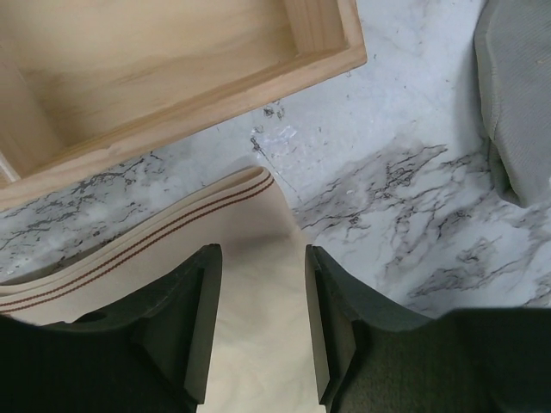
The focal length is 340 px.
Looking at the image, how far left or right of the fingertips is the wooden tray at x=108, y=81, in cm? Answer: left 6.0 cm
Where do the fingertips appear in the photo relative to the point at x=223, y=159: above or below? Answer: below
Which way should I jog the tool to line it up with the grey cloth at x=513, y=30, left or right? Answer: right
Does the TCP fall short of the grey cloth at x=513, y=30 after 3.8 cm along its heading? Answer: yep
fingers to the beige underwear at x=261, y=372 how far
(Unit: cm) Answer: 10.9 cm
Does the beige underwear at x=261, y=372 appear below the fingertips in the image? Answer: yep
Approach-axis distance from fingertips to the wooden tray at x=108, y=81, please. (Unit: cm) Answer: 4.2 cm
